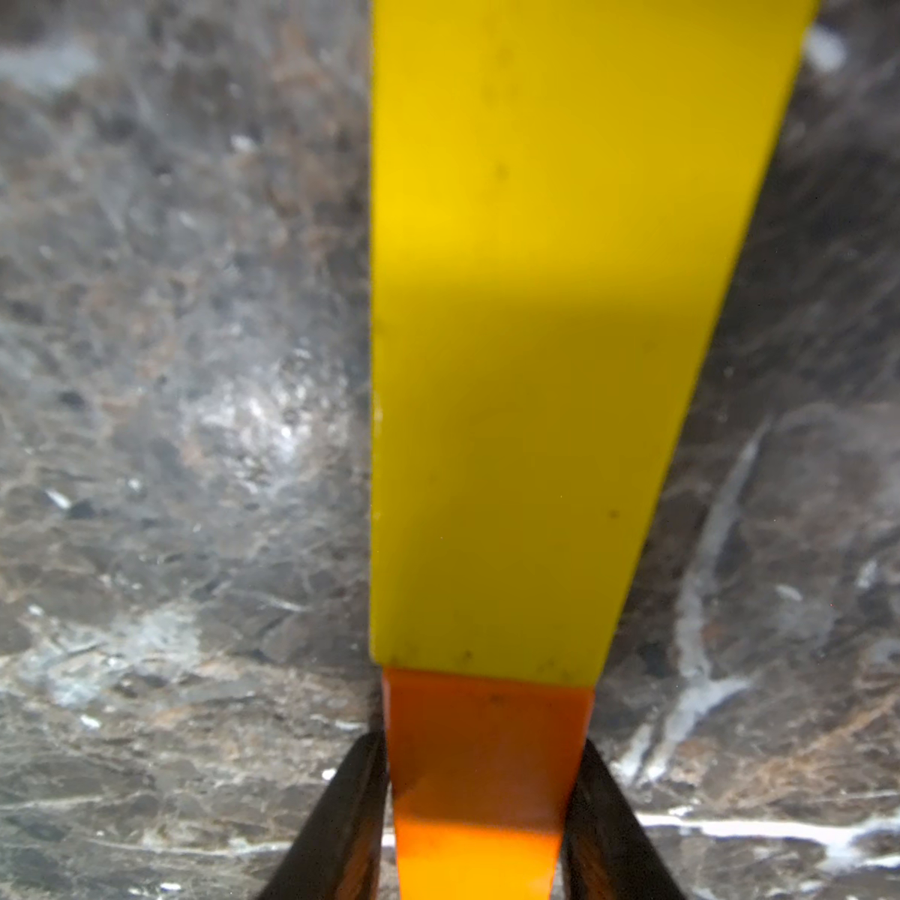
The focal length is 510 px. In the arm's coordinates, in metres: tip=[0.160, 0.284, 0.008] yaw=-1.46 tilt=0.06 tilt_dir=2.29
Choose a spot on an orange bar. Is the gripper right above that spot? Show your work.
Orange bar: pixel (487, 742)
Going straight down, the gripper lands at: (471, 749)
Error right in the image: about 0.004 m
Error up in the image: about 0.023 m
Image right, in the arm's axes = (cos(yaw), sin(yaw)) = (cos(-1.46), sin(-1.46)) = (0.111, -0.994)
Image up, in the arm's axes = (-sin(yaw), cos(yaw)) = (0.994, 0.111)
Move = error right * image right + error up * image up = 0.004 * (0.111, -0.994) + 0.023 * (0.994, 0.111) = (0.023, -0.001) m
Goal = tip + move = (0.160, 0.284) + (0.023, -0.001) = (0.183, 0.283) m
Distance to move = sqrt(0.023^2 + (-0.001)^2) = 0.023 m
Lined up (within 0.02 m)? 0.023 >= 0.02, so no
